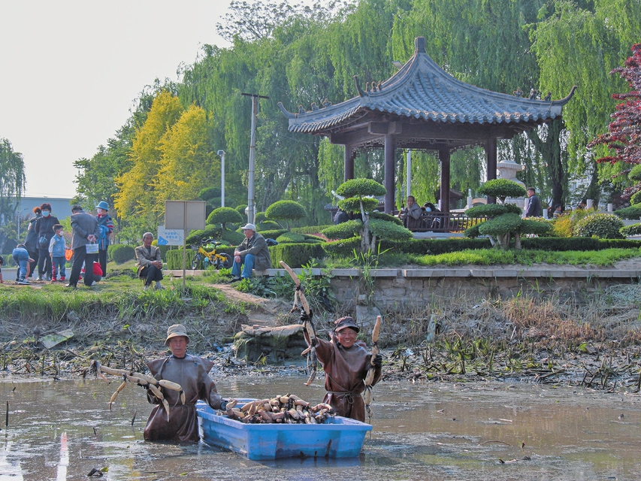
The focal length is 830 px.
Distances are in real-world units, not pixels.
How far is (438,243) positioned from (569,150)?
28.1ft

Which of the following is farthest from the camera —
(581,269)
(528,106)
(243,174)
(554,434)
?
(243,174)

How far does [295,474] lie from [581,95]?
19.5 m

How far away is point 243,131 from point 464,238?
64.6 ft

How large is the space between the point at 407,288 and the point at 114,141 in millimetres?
40361

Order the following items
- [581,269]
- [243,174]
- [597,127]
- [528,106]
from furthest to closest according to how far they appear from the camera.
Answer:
[243,174]
[597,127]
[528,106]
[581,269]

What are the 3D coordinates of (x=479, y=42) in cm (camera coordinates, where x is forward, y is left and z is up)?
(2633, -503, 626)

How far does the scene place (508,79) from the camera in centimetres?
2646

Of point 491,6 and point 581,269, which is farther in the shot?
point 491,6

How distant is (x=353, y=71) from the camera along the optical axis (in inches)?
1184

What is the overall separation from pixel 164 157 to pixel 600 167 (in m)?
22.3

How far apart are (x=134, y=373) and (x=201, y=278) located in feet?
33.8

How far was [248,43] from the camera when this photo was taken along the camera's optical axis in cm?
3810

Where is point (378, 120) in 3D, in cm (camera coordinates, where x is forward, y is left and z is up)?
(1836, -128, 264)

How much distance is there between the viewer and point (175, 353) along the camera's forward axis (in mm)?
7617

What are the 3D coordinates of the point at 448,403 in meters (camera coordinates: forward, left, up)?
(9.78, -1.50, -1.92)

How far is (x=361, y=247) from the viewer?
16430mm

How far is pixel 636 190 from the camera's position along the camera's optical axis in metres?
18.6

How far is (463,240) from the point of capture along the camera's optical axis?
17482mm

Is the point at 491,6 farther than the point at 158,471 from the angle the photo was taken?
Yes

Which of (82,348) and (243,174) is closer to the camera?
(82,348)

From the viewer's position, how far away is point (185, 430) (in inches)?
299

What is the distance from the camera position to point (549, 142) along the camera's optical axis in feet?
87.9
